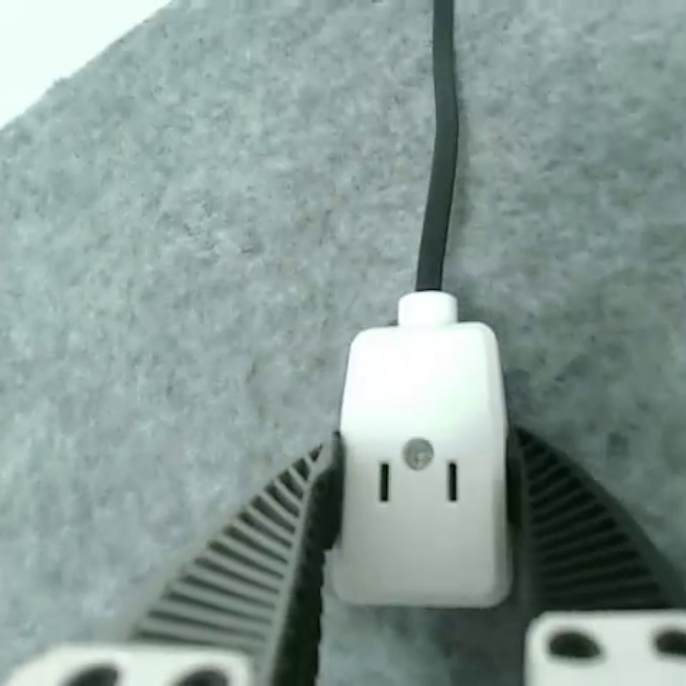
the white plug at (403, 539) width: 27 millimeters
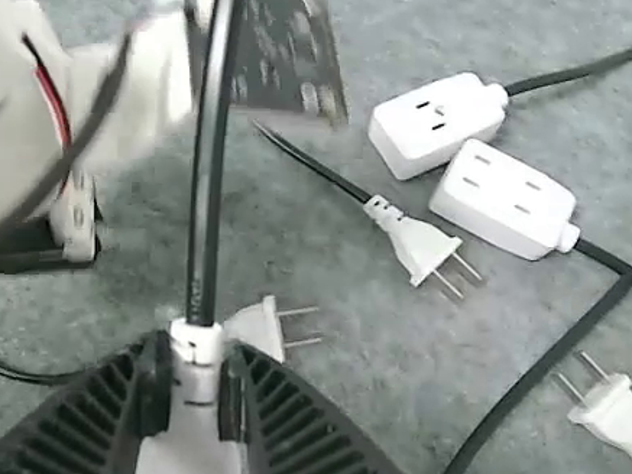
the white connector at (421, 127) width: 33 millimeters
